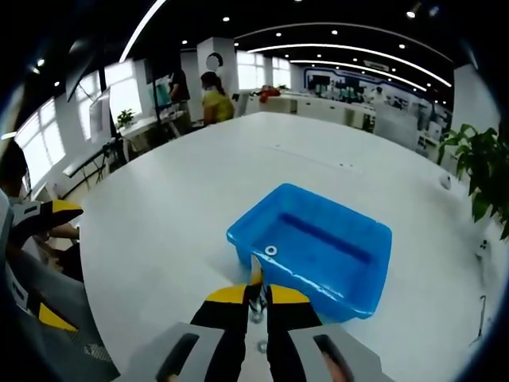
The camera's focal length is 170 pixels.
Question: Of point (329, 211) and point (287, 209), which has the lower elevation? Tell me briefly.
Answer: The one that's lower is point (287, 209).

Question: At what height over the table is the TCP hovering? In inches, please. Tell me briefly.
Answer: To bring its tips level with the table, the hand must descend 2.4 in.

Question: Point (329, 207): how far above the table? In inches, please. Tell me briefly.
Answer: Point (329, 207) is 1.8 in above the table.

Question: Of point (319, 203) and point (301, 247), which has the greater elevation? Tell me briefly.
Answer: The one that's higher is point (319, 203).

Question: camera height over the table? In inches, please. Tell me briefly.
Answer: The lens's height over the table is 7.4 in.

